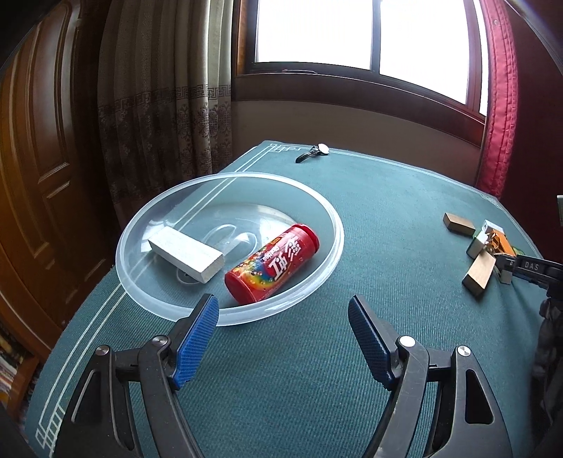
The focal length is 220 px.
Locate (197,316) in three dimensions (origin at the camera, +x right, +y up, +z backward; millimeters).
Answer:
(-37, -35, -87)

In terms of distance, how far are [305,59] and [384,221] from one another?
0.80m

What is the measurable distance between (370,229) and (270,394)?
0.693 ft

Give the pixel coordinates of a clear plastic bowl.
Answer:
[310,282]

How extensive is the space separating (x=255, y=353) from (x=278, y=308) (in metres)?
0.04

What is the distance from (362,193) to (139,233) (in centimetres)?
32.0

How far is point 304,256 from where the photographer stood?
0.18 metres

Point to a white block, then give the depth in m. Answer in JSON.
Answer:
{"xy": [187, 253], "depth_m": 0.184}

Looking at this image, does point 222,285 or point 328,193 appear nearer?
point 222,285

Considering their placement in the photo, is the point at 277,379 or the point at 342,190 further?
the point at 342,190

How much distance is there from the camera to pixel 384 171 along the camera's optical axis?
0.42 meters

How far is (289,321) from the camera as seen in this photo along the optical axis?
0.15m

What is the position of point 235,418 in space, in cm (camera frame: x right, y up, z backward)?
(-2.8, -11.0, -9.6)

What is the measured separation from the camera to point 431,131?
1.965ft

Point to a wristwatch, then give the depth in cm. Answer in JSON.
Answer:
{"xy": [313, 153], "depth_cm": 44.3}

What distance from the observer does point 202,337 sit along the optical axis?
0.09 metres

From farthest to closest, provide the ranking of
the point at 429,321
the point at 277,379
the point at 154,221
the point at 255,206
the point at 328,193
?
1. the point at 328,193
2. the point at 255,206
3. the point at 154,221
4. the point at 429,321
5. the point at 277,379

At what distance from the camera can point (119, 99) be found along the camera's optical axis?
0.51 m

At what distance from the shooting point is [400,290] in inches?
6.95

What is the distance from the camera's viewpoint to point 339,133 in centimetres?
71.0

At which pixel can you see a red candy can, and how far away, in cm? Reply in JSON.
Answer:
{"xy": [273, 270], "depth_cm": 16.1}
